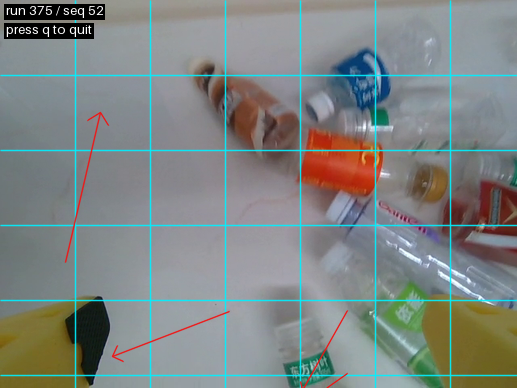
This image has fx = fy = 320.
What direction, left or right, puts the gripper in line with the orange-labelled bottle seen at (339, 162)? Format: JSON {"answer": "right"}
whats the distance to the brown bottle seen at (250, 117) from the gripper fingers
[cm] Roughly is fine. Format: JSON {"answer_cm": 26}
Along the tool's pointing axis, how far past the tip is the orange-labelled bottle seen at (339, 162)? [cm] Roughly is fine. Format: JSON {"answer_cm": 22}
